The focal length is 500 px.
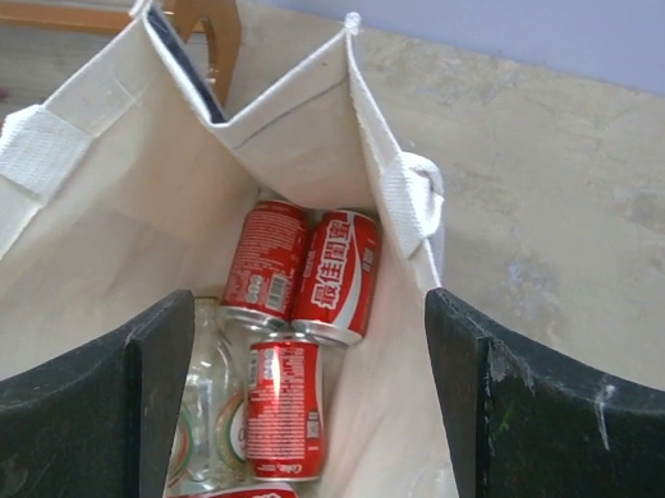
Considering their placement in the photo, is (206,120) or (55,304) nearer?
(206,120)

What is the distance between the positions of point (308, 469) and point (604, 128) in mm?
473

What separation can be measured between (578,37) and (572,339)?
32.0cm

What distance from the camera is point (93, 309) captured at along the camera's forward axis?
13.87 inches

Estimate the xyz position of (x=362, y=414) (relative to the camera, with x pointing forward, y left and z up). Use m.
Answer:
(0.420, -0.025, -0.138)

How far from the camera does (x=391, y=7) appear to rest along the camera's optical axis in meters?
0.574

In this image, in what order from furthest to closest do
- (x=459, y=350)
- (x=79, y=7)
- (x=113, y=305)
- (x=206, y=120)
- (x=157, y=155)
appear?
1. (x=79, y=7)
2. (x=113, y=305)
3. (x=157, y=155)
4. (x=206, y=120)
5. (x=459, y=350)

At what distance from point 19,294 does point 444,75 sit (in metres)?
0.490

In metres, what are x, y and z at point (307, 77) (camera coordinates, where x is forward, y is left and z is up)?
(0.228, 0.012, 0.078)

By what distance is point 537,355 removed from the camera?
0.309 ft

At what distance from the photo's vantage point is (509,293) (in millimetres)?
500

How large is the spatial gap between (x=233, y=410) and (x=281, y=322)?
0.272 feet

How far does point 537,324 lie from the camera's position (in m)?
0.490

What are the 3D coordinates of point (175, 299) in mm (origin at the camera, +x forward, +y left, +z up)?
(132, 42, -13)

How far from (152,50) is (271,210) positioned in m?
0.233

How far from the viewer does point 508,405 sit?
0.087 meters

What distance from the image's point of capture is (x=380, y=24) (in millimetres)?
602

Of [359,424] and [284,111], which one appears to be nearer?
[284,111]

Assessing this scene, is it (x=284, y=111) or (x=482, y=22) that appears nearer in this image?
(x=284, y=111)

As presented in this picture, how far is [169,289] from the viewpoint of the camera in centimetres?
42.8

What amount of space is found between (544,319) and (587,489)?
46.2 cm

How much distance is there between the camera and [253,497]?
0.358 meters

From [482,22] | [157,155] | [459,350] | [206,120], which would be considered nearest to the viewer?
[459,350]
